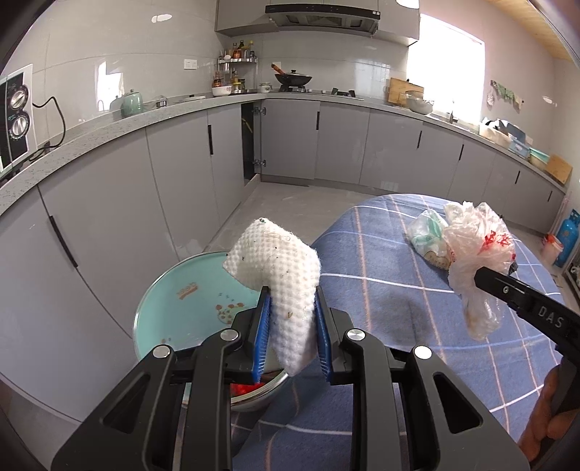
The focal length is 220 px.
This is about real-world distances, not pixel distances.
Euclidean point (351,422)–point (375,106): 174.3 cm
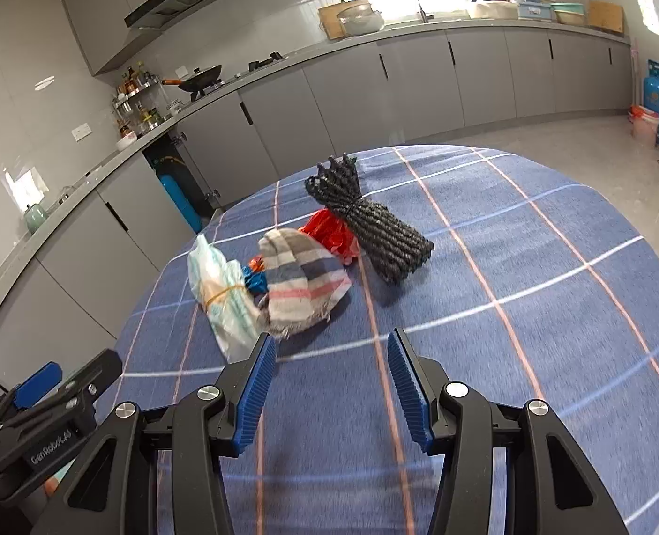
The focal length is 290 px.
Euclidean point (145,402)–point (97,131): 203.1 cm
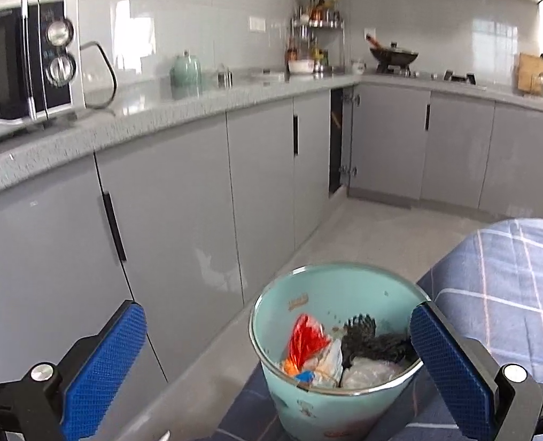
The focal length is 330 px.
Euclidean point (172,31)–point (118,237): 106.9 cm
